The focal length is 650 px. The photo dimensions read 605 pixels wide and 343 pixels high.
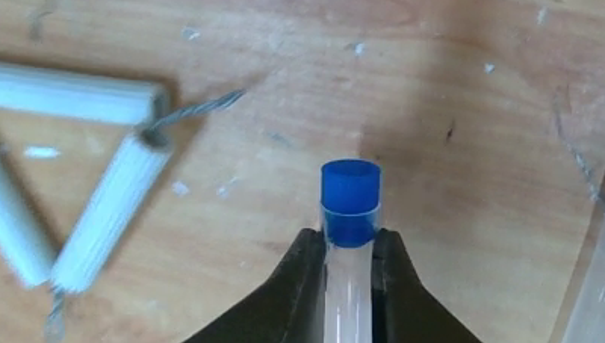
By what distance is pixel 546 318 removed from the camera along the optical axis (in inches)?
6.29

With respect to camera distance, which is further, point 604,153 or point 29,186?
point 29,186

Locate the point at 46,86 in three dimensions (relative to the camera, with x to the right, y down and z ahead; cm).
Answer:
(-5.9, -2.0, 15.9)

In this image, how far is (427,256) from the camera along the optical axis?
161 millimetres

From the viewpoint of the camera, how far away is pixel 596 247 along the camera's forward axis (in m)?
0.149

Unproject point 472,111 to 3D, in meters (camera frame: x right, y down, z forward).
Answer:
(0.039, -0.014, 0.145)

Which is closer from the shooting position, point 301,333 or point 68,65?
point 301,333

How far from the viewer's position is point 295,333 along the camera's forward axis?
8.8cm

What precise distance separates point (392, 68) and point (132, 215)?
0.073m

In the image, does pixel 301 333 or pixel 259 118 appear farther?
pixel 259 118

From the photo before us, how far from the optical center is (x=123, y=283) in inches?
7.34

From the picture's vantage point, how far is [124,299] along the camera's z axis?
0.618ft

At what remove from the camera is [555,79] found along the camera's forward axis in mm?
138

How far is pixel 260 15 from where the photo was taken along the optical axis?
14.9cm

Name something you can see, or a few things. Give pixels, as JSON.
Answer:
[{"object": "blue-capped clear tube", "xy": [350, 318]}]

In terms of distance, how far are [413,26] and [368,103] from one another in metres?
0.021

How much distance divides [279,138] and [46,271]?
2.90 inches

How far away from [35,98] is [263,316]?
0.095 meters
